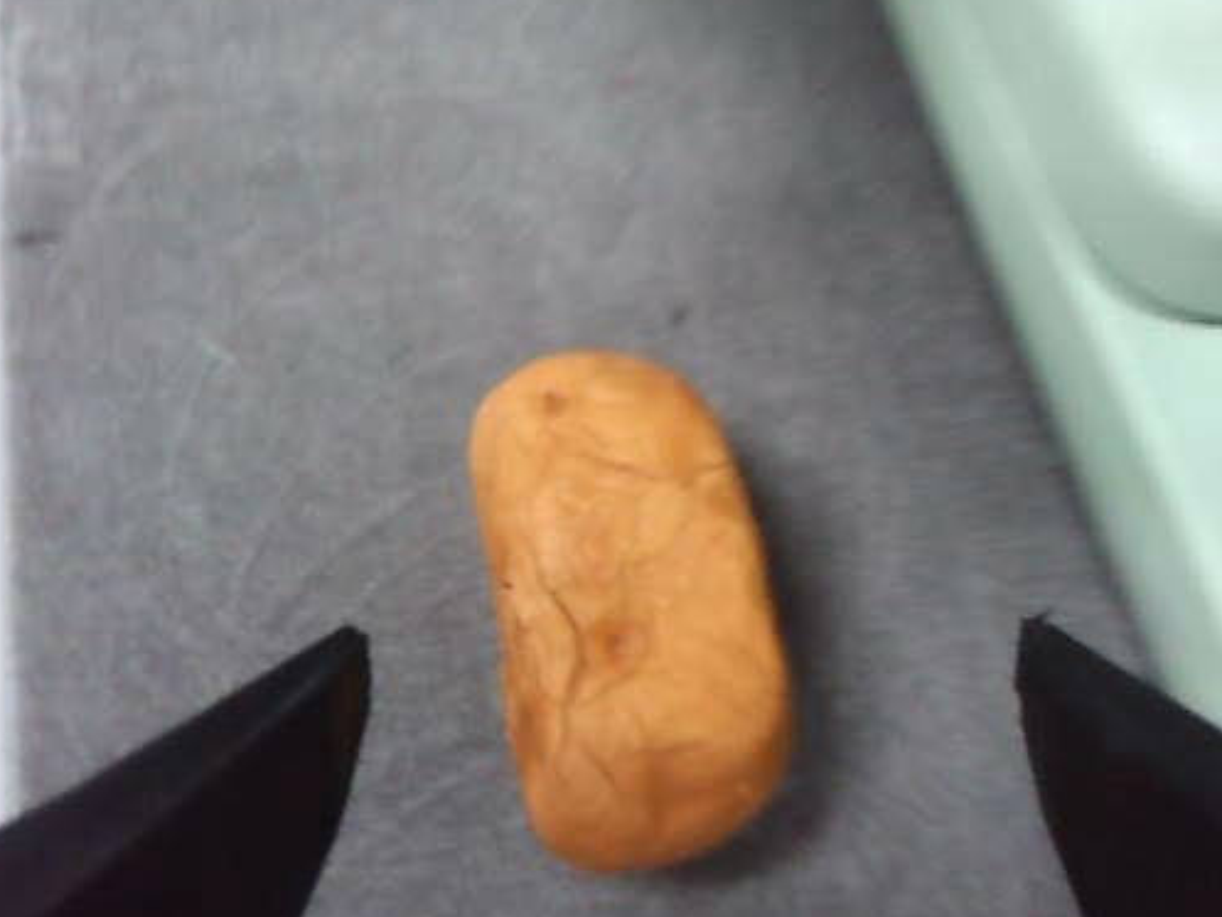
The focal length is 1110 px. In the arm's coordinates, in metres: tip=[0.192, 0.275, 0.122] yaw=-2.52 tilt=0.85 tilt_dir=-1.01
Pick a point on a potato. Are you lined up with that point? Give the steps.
Potato: at (630, 606)
Where the gripper would land if lowered vertically: (671, 750)
Offset right in the picture ≈ -0.007 m
Offset up in the picture ≈ 0.022 m
Picture right, in the arm's axes = (cos(yaw), sin(yaw)) = (cos(-2.52), sin(-2.52)) = (-0.813, -0.582)
Picture up, in the arm's axes = (-sin(yaw), cos(yaw)) = (0.582, -0.813)
Move = offset right × picture right + offset up × picture up = -0.007 × (-0.813, -0.582) + 0.022 × (0.582, -0.813) = (0.018, -0.014) m
New position = tip + move = (0.192, 0.275) + (0.018, -0.014) = (0.210, 0.261) m
Length of the move = √(0.018² + (-0.014)²) = 0.023 m
Lined up (within 0.02 m)? 0.023 ≥ 0.02, so no
